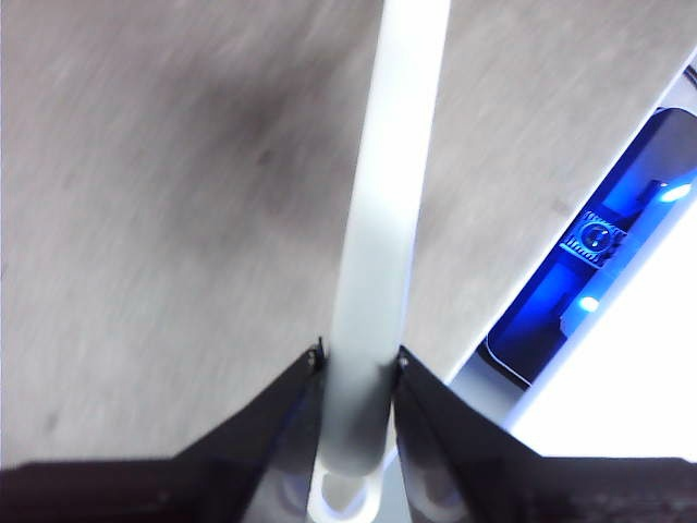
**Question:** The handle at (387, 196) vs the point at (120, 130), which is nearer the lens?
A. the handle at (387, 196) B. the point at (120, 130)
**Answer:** A

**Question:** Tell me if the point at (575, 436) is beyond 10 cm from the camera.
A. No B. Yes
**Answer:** B

